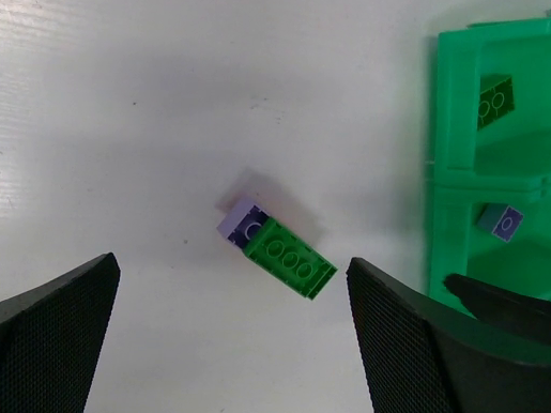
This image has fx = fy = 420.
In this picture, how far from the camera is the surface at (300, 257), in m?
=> Around 0.302 meters.
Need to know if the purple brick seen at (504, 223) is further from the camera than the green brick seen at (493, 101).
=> Yes.
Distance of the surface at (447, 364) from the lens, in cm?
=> It's about 7.7 centimeters away.
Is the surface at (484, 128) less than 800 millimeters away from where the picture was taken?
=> Yes.
